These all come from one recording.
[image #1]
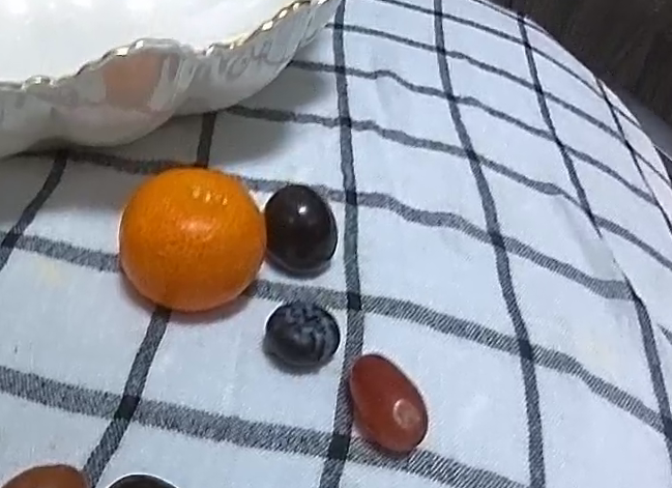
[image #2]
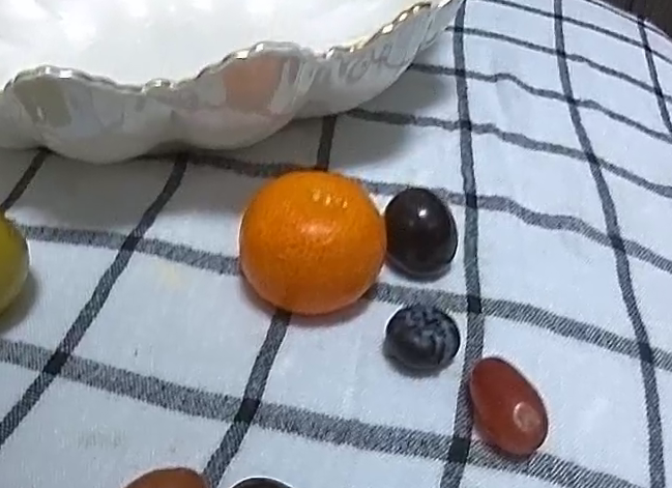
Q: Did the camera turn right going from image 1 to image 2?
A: no
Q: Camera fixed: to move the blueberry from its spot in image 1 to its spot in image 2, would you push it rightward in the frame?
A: yes
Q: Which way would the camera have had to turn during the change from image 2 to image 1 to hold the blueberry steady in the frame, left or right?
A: left
